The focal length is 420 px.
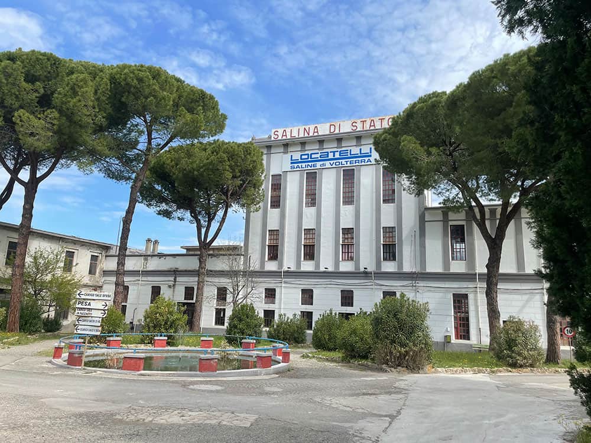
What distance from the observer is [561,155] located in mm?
5109

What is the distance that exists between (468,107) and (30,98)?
20577 millimetres

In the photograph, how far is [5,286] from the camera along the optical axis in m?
26.3

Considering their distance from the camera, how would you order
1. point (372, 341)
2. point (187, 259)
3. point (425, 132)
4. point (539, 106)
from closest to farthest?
point (539, 106) → point (372, 341) → point (425, 132) → point (187, 259)

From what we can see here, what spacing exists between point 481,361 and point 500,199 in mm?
6622

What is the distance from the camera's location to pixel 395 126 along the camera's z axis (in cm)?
2119

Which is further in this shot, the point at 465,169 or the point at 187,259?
the point at 187,259

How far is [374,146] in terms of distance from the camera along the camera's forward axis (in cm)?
2266

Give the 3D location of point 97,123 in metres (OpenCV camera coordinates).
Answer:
(-10.61, -5.25, 22.48)

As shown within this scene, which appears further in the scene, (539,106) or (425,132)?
(425,132)

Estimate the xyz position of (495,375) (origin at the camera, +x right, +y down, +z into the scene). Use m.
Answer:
(6.87, 5.28, 14.38)

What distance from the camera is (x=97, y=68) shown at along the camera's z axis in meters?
24.0

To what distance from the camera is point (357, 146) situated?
2697 cm

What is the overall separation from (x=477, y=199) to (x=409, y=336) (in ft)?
25.0

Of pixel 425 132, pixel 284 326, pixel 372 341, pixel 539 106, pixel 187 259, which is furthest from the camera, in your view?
pixel 187 259

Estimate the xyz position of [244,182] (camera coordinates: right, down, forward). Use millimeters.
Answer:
(-3186, -2478, 26406)

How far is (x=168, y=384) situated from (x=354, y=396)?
437 centimetres

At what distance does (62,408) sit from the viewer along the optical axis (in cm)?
689

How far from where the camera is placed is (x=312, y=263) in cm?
2695

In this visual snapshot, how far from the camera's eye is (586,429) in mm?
5484

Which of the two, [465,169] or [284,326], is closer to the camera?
[465,169]

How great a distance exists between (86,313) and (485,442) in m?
11.8

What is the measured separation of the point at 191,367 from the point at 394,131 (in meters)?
14.7
